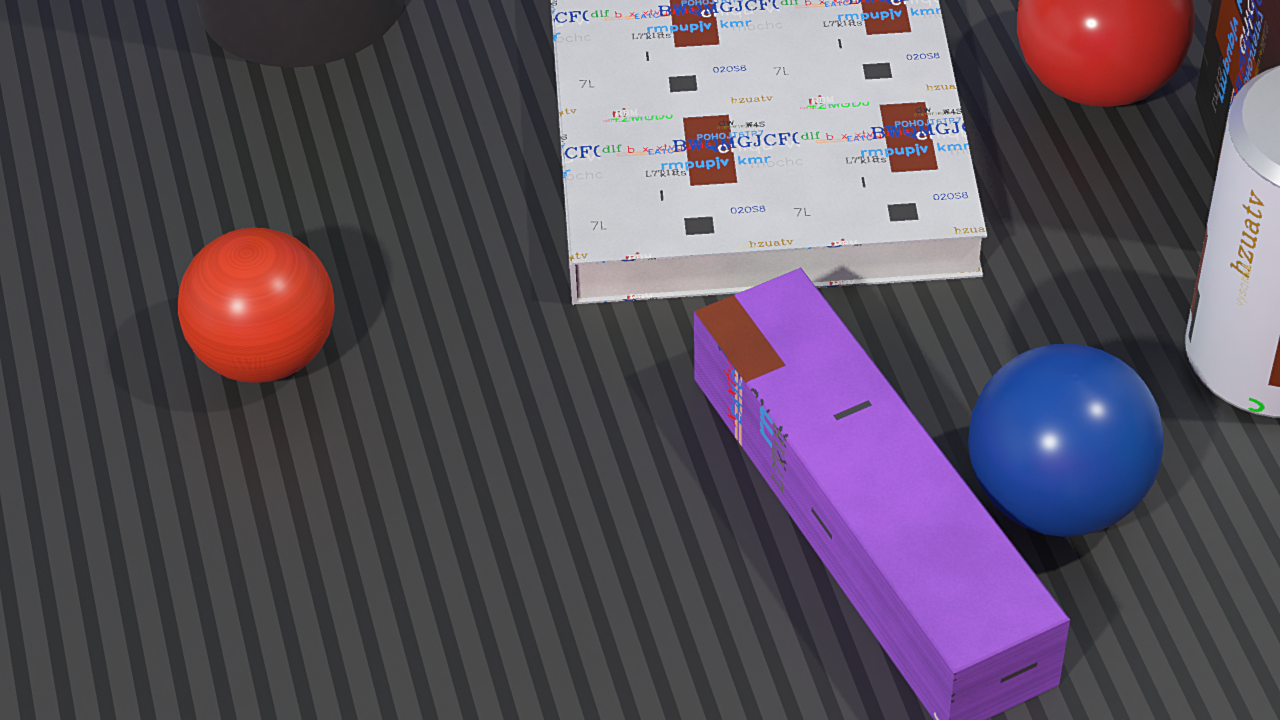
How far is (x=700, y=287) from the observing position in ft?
3.414

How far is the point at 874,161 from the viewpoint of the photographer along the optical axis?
1053 millimetres

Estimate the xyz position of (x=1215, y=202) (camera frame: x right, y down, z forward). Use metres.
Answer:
(0.199, -0.055, 0.952)

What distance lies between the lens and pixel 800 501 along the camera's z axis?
956 mm

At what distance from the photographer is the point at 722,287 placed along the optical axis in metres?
1.042

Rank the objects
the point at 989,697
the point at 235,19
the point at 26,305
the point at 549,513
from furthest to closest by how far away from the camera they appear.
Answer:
the point at 235,19
the point at 26,305
the point at 549,513
the point at 989,697

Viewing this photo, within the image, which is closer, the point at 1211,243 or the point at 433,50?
the point at 1211,243

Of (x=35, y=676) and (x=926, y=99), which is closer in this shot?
(x=35, y=676)

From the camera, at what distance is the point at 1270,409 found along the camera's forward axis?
988 millimetres

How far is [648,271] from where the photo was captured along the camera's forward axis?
1.032 meters

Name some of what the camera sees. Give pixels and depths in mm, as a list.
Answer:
- ball [1066,439]: 916 mm

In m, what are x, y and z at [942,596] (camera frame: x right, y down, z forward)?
(0.099, 0.077, 0.900)

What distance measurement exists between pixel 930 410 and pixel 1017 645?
0.448 ft

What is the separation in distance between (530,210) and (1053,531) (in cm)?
25.6

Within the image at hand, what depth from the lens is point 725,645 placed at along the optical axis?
0.938m

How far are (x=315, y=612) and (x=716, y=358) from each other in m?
0.168

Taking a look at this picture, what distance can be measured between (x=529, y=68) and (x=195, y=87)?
0.448ft

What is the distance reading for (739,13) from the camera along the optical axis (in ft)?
3.637
